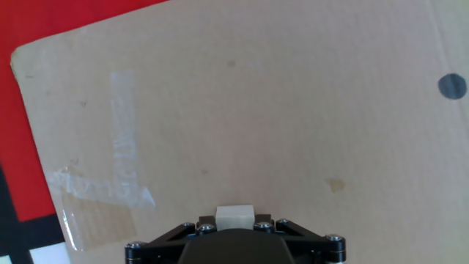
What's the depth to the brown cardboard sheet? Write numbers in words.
Twenty-seven centimetres
